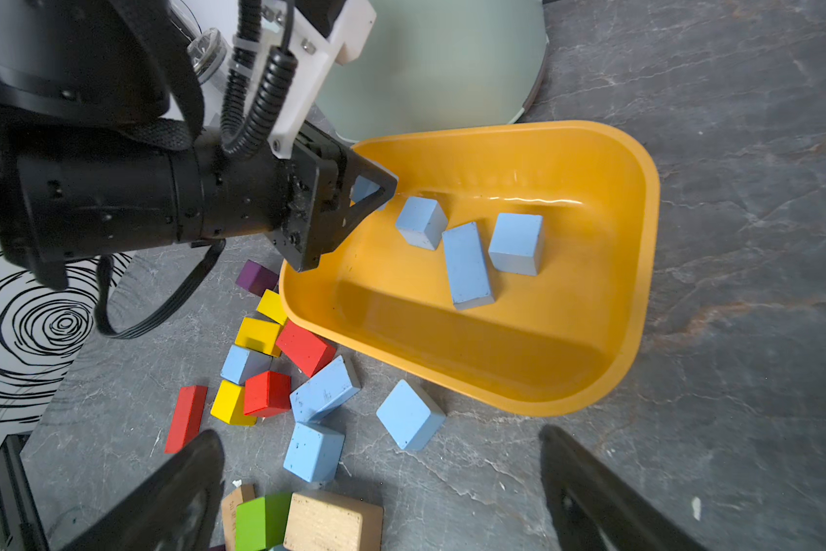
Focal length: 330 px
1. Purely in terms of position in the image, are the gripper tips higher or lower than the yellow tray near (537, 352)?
Lower.
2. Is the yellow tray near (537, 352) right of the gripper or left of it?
Right.
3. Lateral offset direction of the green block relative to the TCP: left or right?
Left.
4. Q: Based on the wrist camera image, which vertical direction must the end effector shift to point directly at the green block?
Down.
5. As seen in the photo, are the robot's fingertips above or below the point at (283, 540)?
Above.
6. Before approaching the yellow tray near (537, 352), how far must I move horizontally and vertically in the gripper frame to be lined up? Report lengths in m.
Right 0.102m; down 0.061m.
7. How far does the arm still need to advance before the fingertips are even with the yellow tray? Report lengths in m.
~0.104m.
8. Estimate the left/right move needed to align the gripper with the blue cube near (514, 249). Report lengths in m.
Right 0.089m.
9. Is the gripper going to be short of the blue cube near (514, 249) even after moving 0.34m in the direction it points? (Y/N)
N.
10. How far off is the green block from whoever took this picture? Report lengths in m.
~0.237m.
